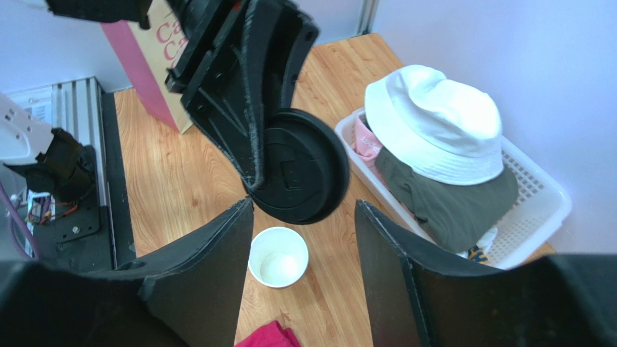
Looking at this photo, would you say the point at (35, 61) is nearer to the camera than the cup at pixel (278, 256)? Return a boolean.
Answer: False
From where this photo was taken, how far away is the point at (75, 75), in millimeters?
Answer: 726
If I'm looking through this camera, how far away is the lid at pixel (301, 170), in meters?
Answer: 0.210
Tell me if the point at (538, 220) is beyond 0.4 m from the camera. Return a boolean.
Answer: True
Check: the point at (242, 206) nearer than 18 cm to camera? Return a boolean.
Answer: True
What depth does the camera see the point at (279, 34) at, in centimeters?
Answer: 22.0
